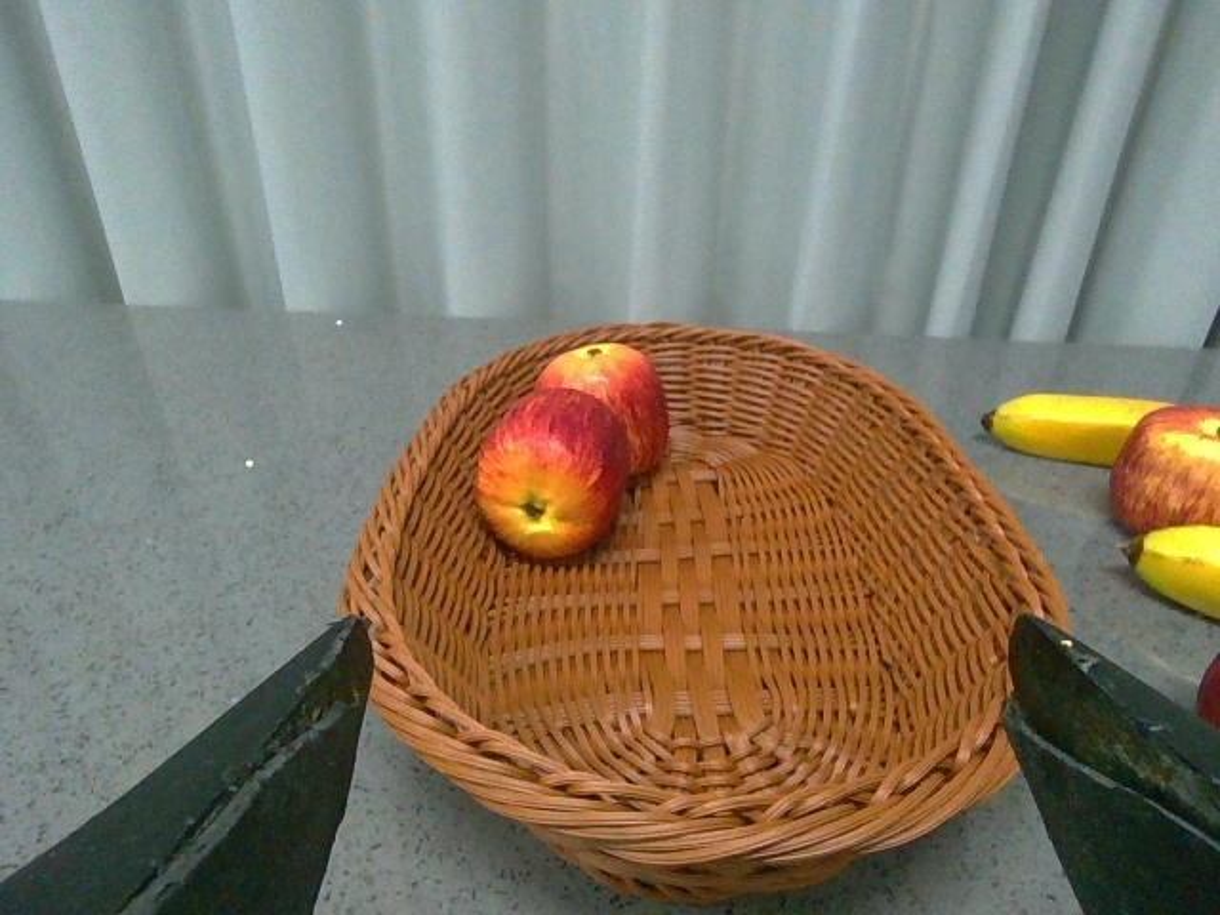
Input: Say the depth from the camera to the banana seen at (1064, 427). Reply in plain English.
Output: Maybe 45.0 cm.
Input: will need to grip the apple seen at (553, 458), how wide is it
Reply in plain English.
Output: That'd be about 6.5 cm.
